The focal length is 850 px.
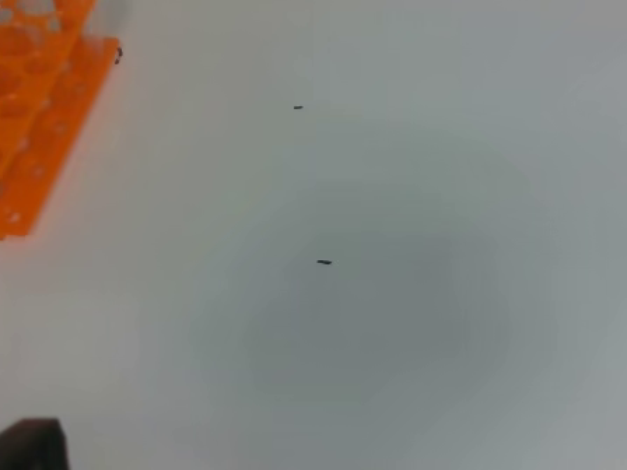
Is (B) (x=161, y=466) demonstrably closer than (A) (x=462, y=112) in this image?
Yes

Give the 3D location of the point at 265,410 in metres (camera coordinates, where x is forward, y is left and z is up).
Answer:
(0.395, 0.022, -0.081)

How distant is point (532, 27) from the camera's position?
1.951 ft

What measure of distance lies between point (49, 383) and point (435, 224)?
0.706 feet

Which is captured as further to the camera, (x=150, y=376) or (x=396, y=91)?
(x=396, y=91)

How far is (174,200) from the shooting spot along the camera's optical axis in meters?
0.486

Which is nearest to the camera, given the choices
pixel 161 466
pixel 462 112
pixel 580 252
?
pixel 161 466

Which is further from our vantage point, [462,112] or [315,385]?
[462,112]

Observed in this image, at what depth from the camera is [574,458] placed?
0.377 meters

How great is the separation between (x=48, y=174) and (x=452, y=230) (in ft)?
0.740

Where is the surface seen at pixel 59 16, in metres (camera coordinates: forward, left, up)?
(0.506, 0.145, 0.125)

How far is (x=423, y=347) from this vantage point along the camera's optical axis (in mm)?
418

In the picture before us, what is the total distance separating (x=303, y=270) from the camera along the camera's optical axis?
451mm

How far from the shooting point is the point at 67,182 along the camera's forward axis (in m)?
0.495

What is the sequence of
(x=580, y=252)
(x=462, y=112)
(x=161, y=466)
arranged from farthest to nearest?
(x=462, y=112) > (x=580, y=252) > (x=161, y=466)

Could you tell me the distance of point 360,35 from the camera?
589 millimetres

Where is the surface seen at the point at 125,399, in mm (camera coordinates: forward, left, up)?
(400, 87, -76)

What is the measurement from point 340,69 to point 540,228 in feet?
0.587

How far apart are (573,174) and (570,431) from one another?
0.568 feet

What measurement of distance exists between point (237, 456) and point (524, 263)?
18.4 cm

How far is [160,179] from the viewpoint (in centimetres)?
49.7

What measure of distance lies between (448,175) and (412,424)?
0.167m

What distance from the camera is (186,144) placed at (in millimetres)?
516
